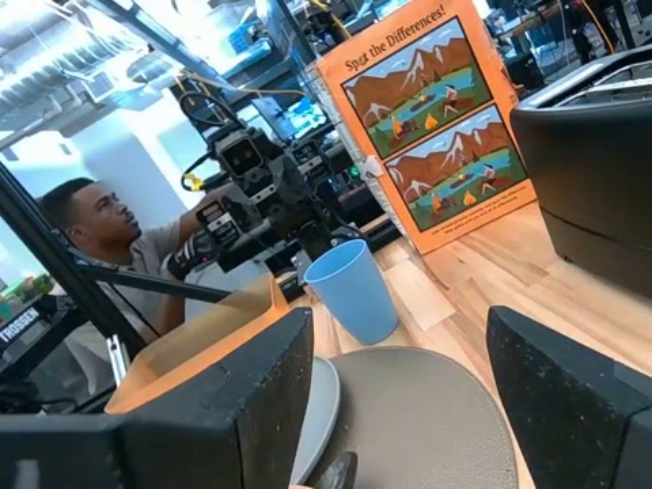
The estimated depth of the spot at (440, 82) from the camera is 55 cm.
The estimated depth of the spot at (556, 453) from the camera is 7 cm.
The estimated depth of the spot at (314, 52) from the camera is 110 cm.
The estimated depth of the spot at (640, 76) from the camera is 31 cm.
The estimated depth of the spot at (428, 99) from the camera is 56 cm.
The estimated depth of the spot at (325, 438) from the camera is 36 cm.
